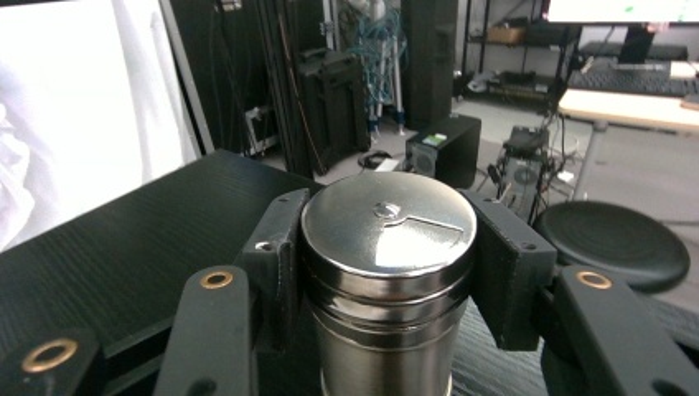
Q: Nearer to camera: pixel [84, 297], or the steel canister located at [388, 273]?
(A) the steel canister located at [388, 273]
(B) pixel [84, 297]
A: A
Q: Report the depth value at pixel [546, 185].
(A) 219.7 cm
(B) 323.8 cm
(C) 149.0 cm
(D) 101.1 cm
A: C
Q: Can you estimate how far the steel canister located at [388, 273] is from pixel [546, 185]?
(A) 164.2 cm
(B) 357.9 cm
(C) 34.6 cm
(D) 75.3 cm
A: A
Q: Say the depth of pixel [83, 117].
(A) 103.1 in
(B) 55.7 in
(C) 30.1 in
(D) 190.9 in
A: B
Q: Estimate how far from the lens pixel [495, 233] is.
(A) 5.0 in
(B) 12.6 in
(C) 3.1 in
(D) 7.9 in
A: C
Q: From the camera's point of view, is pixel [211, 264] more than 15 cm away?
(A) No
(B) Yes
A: B
